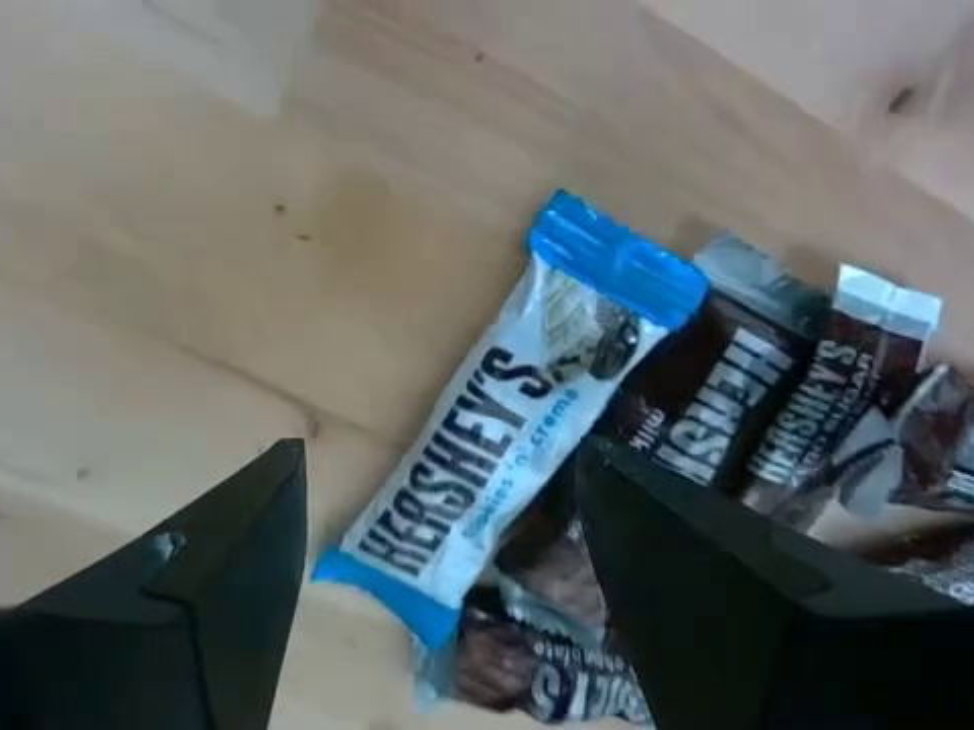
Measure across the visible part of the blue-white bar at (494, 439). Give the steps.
Real size: about 8.8 cm
Endpoints: (382, 601), (636, 234)
Apparent size = sqrt((636 - 382)^2 + (601 - 234)^2) = 446 px
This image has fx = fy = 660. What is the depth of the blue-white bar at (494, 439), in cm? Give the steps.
Depth = focal length * real size / apparent size = 660 * 8.8 / 446 = 13.0 cm
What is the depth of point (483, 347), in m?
0.118
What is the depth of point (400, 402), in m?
0.130
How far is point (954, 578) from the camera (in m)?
0.140
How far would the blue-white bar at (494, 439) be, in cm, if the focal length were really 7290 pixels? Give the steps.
Depth = focal length * real size / apparent size = 7290 * 8.8 / 446 = 143.8 cm
